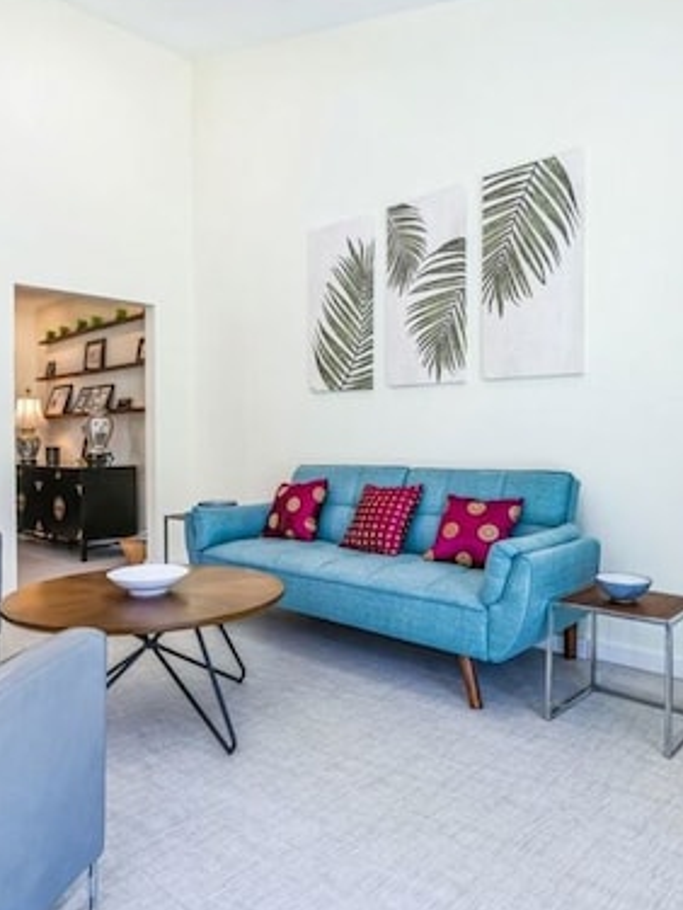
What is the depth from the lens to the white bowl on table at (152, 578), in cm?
244.5
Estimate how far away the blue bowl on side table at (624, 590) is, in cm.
249.0
